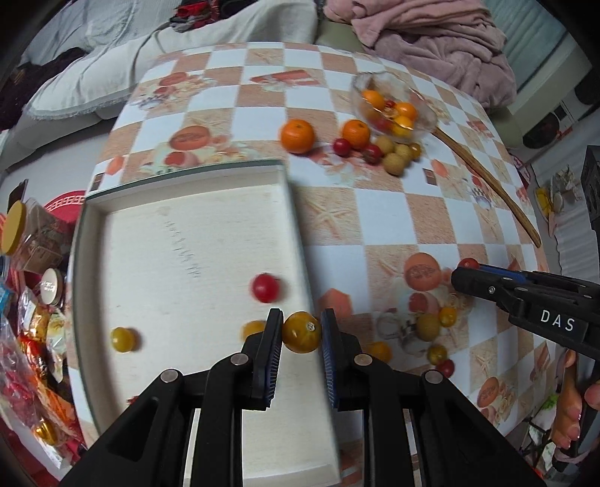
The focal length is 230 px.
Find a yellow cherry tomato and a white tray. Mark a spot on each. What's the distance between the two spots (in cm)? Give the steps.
Yellow cherry tomato: at (300, 330), depth: about 10.8 cm
White tray: at (169, 251), depth: about 18.1 cm
Gap in the image plane: about 12.4 cm
Depth gap = 18.1 - 10.8 = 7.3 cm
Total distance = sqrt(gap in the image plane^2 + depth gap^2) = sqrt(12.4^2 + 7.3^2) = 14.4 cm
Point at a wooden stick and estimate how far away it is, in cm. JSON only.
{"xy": [444, 137], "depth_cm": 28.5}
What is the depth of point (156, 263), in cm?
17.6
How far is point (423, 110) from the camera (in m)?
0.253
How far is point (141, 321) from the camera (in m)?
0.160
